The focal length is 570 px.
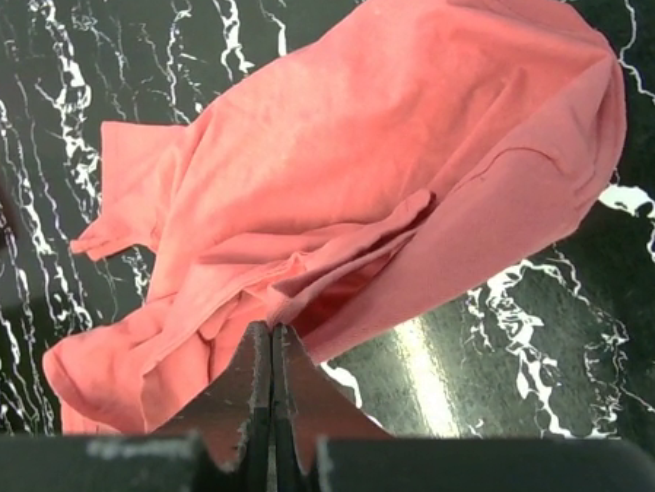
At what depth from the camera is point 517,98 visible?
1.129ft

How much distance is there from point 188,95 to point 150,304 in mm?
183

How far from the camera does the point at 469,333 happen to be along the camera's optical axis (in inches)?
15.13

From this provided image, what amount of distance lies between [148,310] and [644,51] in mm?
399

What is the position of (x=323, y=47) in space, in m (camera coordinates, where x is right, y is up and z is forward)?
(-0.004, 0.136, 0.397)

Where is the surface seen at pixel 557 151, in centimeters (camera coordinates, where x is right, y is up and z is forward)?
(9.7, 4.0, 25.0)

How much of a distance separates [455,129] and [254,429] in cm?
31.3

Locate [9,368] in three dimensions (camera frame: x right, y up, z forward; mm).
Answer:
(-383, -147, 652)

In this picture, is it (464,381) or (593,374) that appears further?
(464,381)

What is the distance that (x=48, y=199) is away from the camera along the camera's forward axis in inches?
23.18

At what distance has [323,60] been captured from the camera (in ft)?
1.296

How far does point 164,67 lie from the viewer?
495 millimetres

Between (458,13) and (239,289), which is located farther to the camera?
(239,289)

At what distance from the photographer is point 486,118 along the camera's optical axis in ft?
1.157

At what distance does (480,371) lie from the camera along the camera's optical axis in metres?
0.383

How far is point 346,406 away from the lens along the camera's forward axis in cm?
8.9

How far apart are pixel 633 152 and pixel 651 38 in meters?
0.061

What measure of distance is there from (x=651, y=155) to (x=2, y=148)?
627mm

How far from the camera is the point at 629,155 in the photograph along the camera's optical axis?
1.093ft

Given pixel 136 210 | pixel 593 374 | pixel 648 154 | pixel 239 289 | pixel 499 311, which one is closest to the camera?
pixel 648 154

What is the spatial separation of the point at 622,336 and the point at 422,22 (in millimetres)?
218

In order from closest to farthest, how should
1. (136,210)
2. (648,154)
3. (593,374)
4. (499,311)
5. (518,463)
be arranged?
1. (518,463)
2. (648,154)
3. (593,374)
4. (499,311)
5. (136,210)

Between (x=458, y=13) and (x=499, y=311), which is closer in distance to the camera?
(x=458, y=13)
